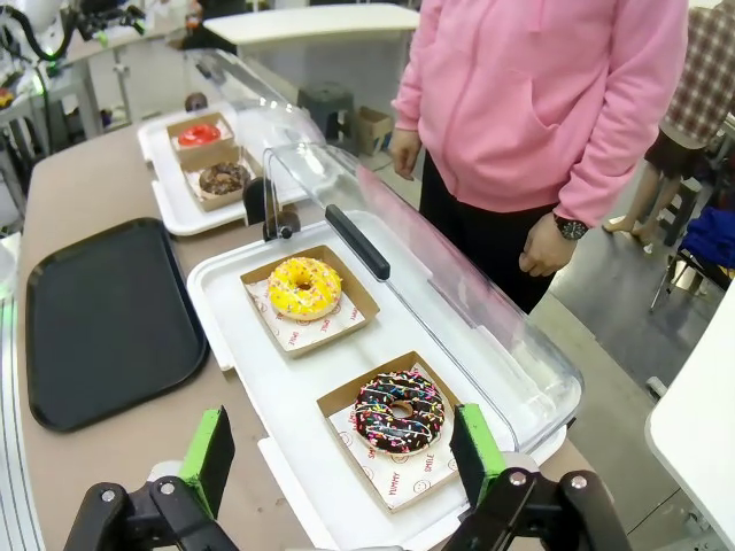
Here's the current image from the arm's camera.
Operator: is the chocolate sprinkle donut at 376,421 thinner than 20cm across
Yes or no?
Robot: yes
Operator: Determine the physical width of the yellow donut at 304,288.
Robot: 9.0cm
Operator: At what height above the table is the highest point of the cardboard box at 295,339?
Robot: 2.2cm
